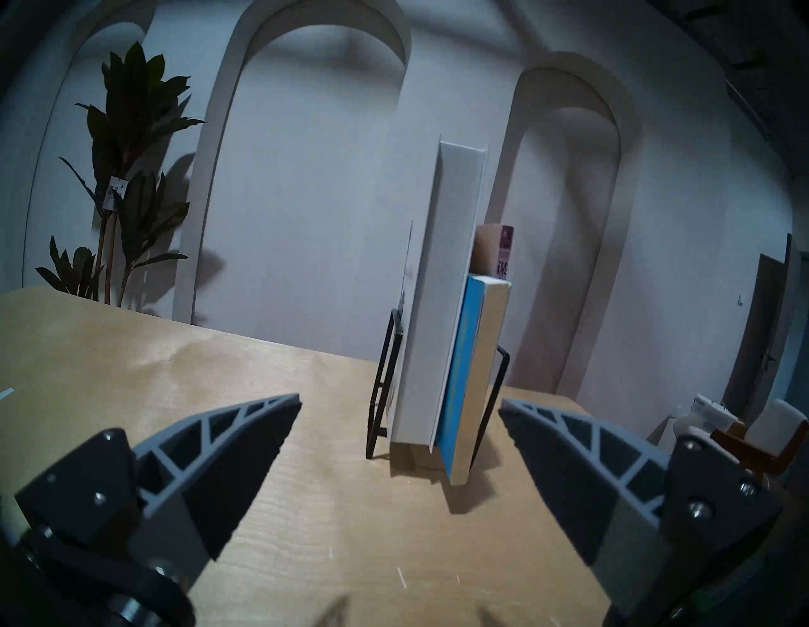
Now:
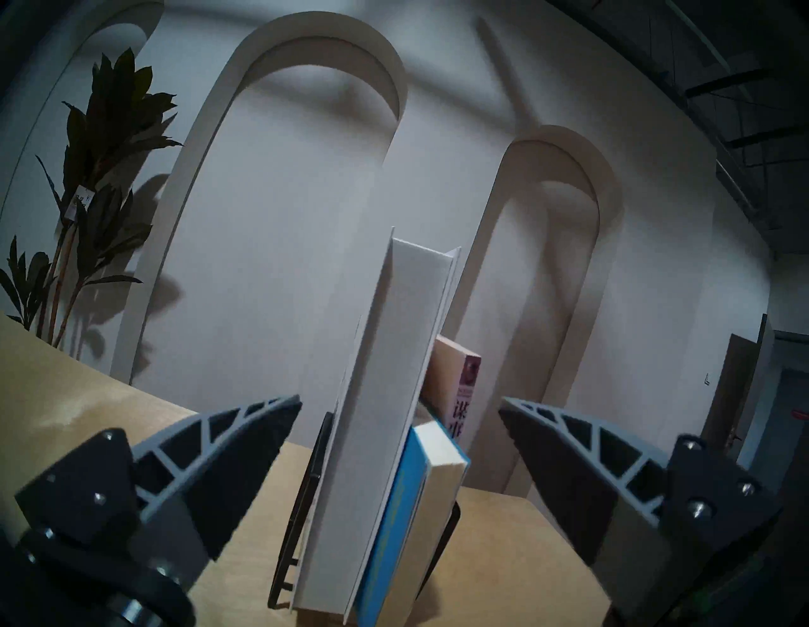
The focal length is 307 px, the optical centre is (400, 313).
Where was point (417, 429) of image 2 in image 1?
[473, 277]
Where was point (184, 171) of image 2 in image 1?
[207, 148]
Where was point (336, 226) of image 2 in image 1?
[358, 178]
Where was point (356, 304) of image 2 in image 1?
[389, 251]
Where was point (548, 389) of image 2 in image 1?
[582, 316]
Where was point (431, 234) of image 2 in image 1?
hidden
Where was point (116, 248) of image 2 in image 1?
[158, 229]
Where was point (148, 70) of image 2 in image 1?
[160, 58]
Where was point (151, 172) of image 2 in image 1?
[177, 153]
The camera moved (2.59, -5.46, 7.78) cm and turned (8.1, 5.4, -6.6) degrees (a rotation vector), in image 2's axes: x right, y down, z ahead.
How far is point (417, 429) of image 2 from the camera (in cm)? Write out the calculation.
In image 1: (473, 277)
Lens distortion: small
With the camera's turn undone = (473, 277) rotated by (-8.1, -5.4, 6.6) degrees = (444, 328)
Disparity in y = 328 − 429 = -101 px
Pixels from centre = 328 − 313 = 15 px
Depth = (focal length × move down − pixels from centre × move ahead) / disparity = (307 × (-5.46) − 15 × 7.78) / (-101) = (-1676.22 − 116.7) / (-101) = -1792.92 / (-101) = 17.8 cm
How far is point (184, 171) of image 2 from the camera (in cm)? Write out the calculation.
In image 1: (207, 148)
Lens distortion: too large to triangulate
Depth ≈ 117.3 cm
